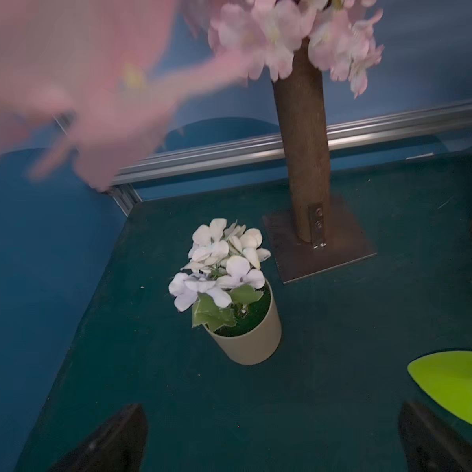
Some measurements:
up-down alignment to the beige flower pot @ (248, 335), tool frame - down by 10.2 cm
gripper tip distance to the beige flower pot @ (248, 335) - 17.1 cm
